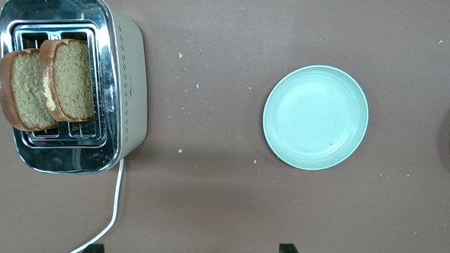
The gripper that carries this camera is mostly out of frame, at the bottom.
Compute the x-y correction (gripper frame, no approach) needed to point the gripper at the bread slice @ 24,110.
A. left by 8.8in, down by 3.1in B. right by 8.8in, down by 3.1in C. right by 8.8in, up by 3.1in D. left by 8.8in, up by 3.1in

D

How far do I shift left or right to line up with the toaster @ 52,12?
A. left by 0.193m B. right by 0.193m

A

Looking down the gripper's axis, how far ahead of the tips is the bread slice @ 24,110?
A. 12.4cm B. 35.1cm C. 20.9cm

C

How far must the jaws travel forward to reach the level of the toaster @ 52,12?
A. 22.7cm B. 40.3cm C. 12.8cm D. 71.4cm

A

